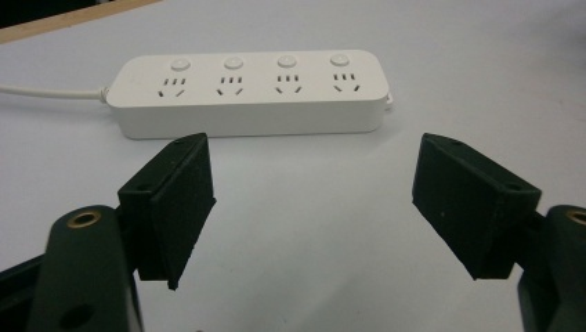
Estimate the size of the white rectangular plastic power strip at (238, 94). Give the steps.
Real span ~ 20.1 cm
Edges: (107, 98), (388, 90)
Span in pixels = sqrt((388 - 107)**2 + (98 - 90)**2) = 281 px
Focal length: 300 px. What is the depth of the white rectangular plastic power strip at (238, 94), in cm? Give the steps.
Distance from the camera = focal length * real span / span in pixels = 300 * 20.1 / 281 = 21.5 cm
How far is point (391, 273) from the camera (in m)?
0.161
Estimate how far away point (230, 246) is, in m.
0.173
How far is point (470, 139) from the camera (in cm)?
22.7
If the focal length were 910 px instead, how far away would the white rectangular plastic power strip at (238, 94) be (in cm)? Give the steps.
Distance from the camera = focal length * real span / span in pixels = 910 * 20.1 / 281 = 65.1 cm
